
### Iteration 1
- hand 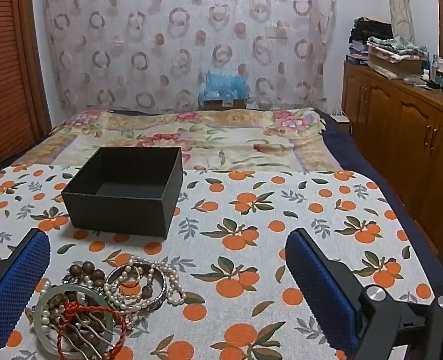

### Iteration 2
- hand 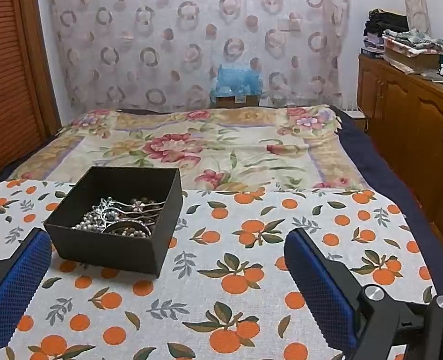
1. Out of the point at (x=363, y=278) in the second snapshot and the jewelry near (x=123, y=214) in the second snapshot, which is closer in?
The point at (x=363, y=278) in the second snapshot
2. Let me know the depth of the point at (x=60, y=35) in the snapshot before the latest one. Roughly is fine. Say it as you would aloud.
One hundred eighty-three centimetres
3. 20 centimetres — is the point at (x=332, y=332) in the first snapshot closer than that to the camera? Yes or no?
Yes
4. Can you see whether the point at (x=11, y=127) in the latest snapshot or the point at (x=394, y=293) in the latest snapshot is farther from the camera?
The point at (x=11, y=127) in the latest snapshot
